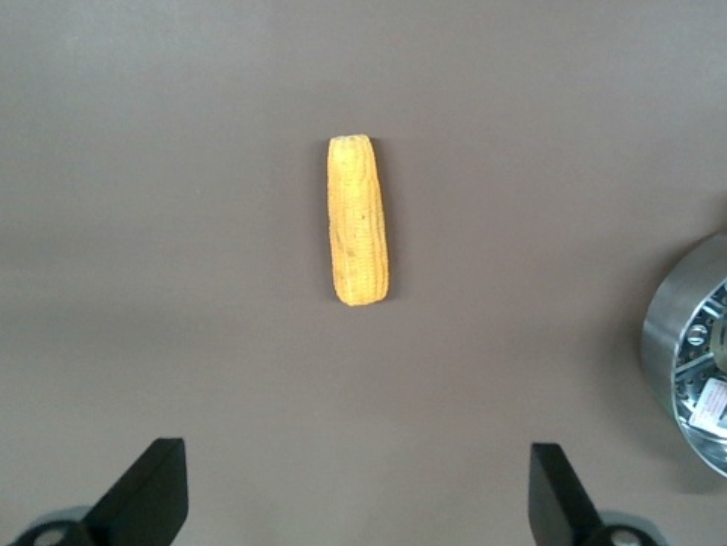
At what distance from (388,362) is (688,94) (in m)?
0.38

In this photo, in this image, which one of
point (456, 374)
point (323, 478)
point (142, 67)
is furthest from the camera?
point (323, 478)

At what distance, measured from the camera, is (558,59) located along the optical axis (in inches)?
19.72

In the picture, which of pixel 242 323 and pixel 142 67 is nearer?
pixel 142 67

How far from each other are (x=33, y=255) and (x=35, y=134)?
12.0 centimetres

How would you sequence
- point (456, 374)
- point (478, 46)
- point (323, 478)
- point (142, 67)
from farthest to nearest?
point (323, 478) → point (456, 374) → point (142, 67) → point (478, 46)

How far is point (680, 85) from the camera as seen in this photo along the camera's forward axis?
49.6 cm

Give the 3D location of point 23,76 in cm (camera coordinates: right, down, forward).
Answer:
(-31.7, -18.4, 55.3)

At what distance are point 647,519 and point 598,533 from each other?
24.01 inches

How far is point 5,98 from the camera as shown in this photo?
560 mm

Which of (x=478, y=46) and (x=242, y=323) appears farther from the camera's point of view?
(x=242, y=323)

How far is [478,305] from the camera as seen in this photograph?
22.44 inches

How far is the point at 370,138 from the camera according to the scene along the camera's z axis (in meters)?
0.54

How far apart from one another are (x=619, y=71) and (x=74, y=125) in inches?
19.95

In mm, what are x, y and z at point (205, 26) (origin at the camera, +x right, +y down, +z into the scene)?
(-142, -223, 524)

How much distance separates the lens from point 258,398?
61.9cm

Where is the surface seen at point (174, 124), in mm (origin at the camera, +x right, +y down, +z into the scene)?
(-177, -140, 551)

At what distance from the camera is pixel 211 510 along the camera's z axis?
2.167 ft

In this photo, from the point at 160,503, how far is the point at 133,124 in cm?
48.7

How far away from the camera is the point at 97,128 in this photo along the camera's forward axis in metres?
0.56

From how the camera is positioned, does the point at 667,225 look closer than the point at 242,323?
Yes

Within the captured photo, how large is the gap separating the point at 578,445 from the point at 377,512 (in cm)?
22.5

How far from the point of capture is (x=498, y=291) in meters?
0.56
